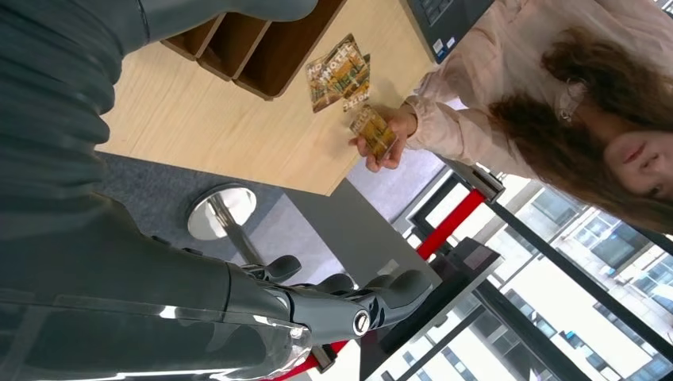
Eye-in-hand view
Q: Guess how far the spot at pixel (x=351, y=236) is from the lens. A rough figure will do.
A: 1.12 m
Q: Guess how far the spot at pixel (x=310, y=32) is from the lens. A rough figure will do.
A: 0.25 m
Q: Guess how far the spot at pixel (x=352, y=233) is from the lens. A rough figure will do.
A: 1.13 m
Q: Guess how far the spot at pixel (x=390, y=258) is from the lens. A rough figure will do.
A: 1.04 m
